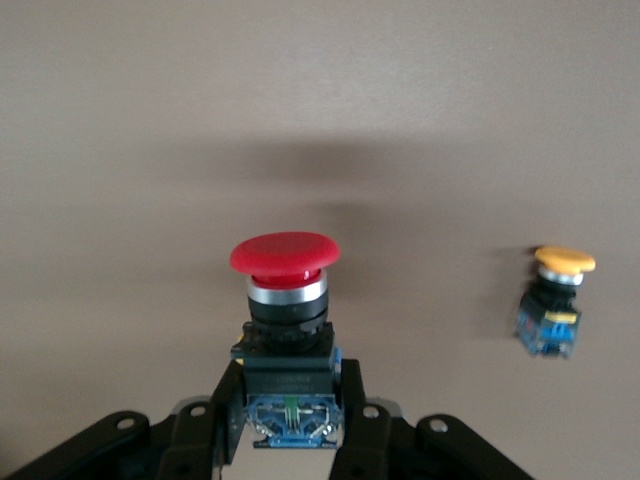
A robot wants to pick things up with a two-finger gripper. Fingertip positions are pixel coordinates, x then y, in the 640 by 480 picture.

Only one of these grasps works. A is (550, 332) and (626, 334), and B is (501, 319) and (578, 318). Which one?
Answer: B

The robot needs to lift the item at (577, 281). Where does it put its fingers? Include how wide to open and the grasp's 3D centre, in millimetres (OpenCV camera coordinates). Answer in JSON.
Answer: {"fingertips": [[503, 300], [582, 305]], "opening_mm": 63, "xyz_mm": [176, 49, 306]}

